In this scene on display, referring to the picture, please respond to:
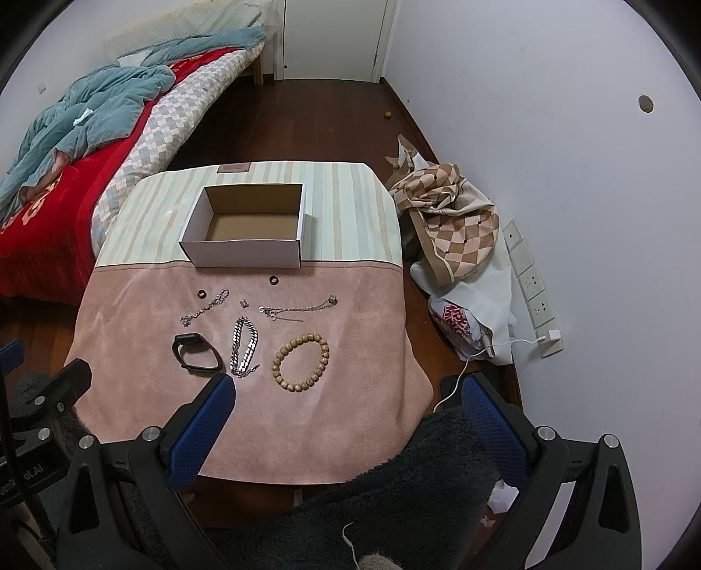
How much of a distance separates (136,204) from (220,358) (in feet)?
1.383

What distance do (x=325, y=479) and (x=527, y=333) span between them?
722 mm

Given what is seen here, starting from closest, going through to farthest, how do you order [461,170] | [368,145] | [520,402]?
[520,402] < [461,170] < [368,145]

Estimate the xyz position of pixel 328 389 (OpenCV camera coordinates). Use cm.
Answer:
(-2.7, 11.7, 33.4)

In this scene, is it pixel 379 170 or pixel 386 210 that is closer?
pixel 386 210

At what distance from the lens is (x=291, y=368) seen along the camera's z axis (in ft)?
1.114

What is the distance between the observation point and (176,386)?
30.2cm

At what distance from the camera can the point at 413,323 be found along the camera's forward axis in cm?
87.2

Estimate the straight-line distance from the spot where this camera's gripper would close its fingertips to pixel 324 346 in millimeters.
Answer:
229

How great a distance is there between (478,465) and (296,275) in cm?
35.7

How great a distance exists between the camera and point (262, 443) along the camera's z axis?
0.291 meters

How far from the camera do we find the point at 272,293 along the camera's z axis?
382 mm

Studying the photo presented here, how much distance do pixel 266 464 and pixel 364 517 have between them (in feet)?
0.445

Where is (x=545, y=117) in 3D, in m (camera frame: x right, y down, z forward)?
(0.558, -0.512, 0.481)

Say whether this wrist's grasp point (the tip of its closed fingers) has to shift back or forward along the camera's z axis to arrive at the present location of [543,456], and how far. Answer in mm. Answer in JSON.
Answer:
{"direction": "back", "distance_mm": 78}

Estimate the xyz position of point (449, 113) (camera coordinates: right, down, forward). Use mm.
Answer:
(473, -873, 996)

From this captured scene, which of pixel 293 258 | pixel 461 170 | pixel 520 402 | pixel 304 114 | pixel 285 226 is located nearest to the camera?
pixel 293 258

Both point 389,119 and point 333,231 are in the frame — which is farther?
point 389,119

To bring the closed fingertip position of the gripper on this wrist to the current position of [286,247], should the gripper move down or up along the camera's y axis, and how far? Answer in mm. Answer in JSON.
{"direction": "up", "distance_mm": 105}

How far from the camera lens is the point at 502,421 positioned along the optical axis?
73mm

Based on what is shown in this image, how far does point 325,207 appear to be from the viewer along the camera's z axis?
1.536 ft

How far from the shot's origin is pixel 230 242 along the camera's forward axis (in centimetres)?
33.9

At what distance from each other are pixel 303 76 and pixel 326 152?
130.6cm

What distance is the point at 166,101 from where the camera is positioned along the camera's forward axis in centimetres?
59.3

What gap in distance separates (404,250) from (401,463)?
0.749 metres

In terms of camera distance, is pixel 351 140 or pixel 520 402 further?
pixel 351 140

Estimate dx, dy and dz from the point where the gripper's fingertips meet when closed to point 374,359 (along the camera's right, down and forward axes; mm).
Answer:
(34, 46, 230)
